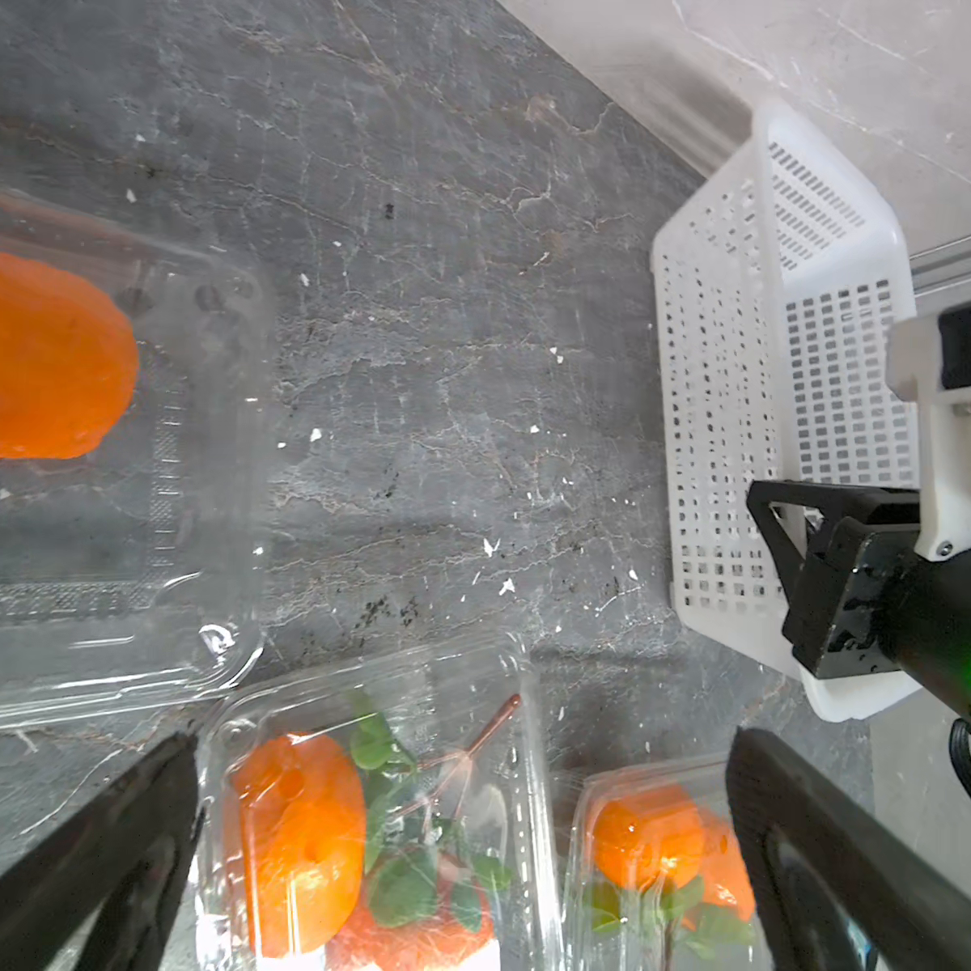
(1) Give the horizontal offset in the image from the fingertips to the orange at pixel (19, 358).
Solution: 0.128 m left
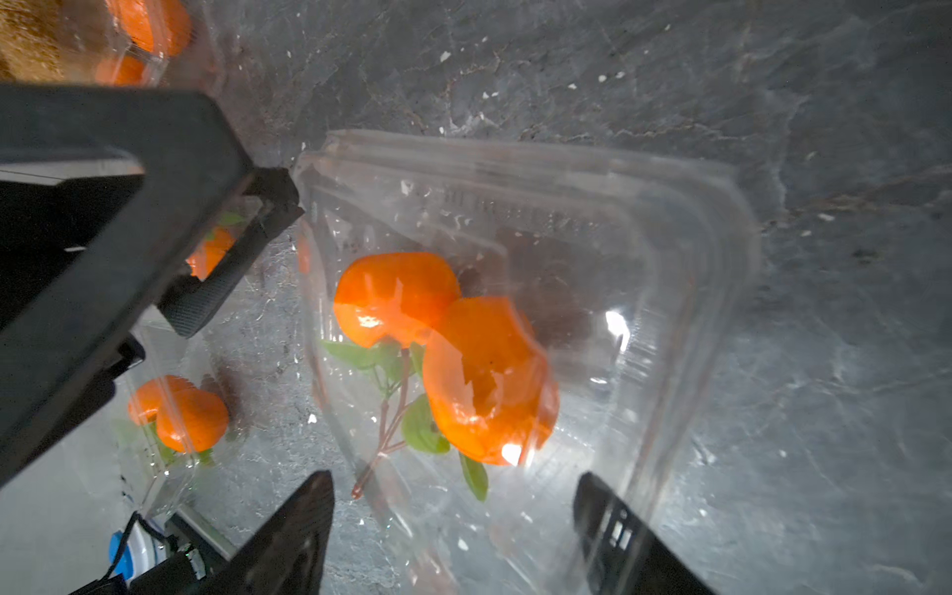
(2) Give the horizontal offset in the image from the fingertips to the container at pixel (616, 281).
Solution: 0.075 m right
